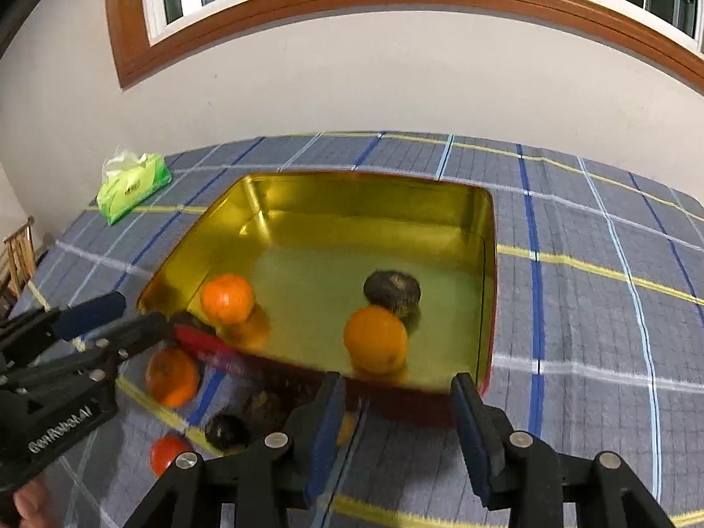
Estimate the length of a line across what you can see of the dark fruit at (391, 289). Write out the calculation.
True size ≈ 3.7 cm
Edge pixels: (368, 278), (418, 303)
Size in the image = √((418 - 368)² + (303 - 278)²) = 56 px
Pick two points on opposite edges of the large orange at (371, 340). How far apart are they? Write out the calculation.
True size ≈ 3.7 cm
Edge pixels: (343, 340), (407, 340)
Size in the image = 407 - 343 = 64 px
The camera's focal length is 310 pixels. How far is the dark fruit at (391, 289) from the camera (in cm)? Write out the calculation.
Depth = focal length × true size / size in the image = 310 × 3.7 / 56 = 20.5 cm
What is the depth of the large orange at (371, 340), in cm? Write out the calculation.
Depth = focal length × true size / size in the image = 310 × 3.7 / 64 = 17.9 cm
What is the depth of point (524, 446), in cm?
7.1
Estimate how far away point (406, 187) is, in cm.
25.0
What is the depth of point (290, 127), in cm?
56.7
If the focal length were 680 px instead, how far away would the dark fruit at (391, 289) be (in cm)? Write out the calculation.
Depth = focal length × true size / size in the image = 680 × 3.7 / 56 = 44.9 cm
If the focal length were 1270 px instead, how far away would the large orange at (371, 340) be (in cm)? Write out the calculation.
Depth = focal length × true size / size in the image = 1270 × 3.7 / 64 = 73.4 cm
